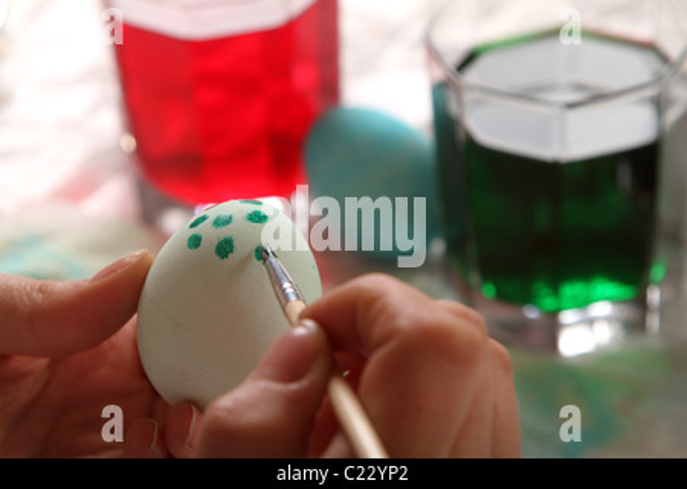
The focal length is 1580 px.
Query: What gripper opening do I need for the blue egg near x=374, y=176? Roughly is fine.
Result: 0.04 meters
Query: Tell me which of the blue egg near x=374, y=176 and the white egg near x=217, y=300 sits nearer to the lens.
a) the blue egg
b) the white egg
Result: b) the white egg
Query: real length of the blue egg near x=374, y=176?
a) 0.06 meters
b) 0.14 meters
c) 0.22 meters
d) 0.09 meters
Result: a) 0.06 meters
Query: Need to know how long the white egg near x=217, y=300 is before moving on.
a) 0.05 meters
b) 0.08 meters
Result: a) 0.05 meters
